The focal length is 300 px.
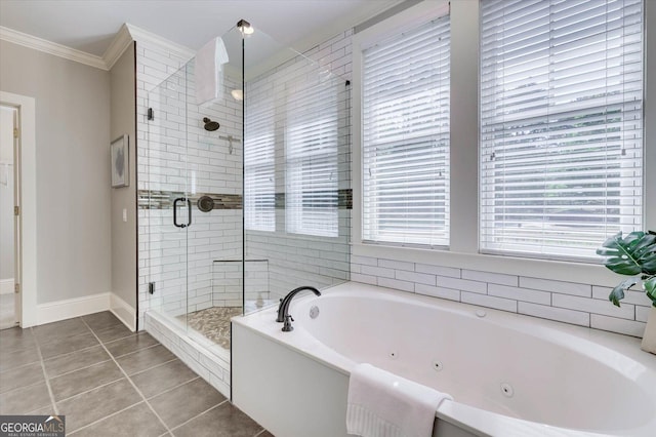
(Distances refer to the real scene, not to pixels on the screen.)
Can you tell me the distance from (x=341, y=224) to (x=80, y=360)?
218 centimetres

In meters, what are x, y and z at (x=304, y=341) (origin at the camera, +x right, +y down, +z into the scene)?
(-0.11, 0.57, 1.41)

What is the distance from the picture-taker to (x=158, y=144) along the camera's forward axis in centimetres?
291

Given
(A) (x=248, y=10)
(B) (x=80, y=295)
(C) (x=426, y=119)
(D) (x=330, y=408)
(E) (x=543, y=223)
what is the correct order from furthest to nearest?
(B) (x=80, y=295) > (A) (x=248, y=10) > (C) (x=426, y=119) > (E) (x=543, y=223) > (D) (x=330, y=408)

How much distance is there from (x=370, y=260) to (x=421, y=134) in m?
0.98

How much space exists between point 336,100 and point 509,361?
2.11 meters

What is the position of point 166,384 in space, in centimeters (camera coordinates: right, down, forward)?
(-103, 105, 194)

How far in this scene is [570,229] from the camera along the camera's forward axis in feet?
5.07

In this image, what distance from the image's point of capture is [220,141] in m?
2.48

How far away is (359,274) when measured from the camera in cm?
243

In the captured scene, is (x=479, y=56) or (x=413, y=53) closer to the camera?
(x=479, y=56)

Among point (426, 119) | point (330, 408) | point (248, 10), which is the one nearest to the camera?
point (330, 408)

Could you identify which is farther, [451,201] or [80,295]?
[80,295]

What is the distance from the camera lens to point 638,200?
4.54 feet

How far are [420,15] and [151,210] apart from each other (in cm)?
276

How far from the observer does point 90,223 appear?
10.5 feet

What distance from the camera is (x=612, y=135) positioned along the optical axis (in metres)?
1.43

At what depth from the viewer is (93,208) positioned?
323 cm

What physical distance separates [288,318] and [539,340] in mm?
1218

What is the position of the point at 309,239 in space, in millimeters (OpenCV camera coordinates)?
(-153, 170, 2455)

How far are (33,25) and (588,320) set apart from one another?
454cm

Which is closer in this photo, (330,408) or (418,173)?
(330,408)

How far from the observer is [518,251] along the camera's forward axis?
171 cm
